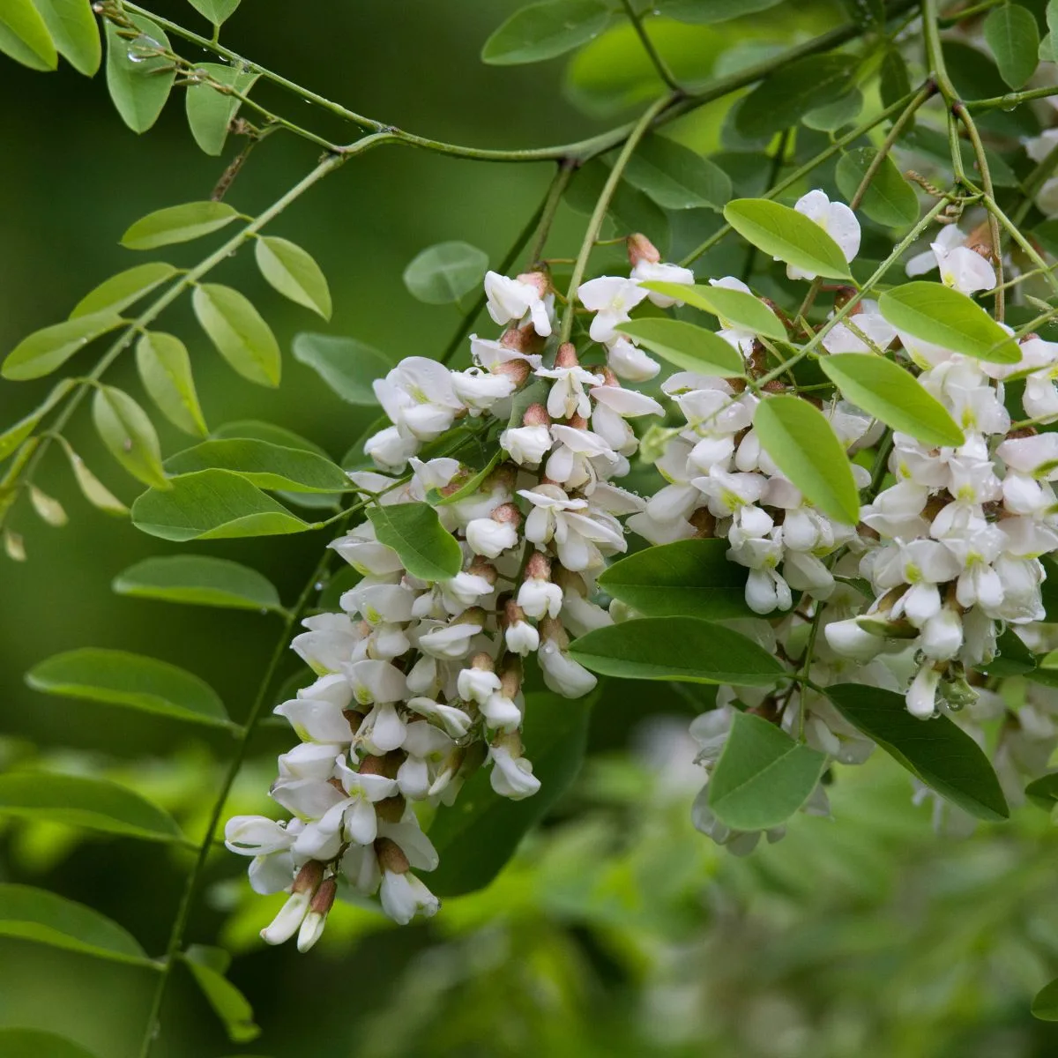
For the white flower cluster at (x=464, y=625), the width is 2in.
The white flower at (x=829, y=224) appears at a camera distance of 15in.
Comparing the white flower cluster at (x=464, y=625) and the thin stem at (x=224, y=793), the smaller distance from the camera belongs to the white flower cluster.
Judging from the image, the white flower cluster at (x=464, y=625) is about 6in long.
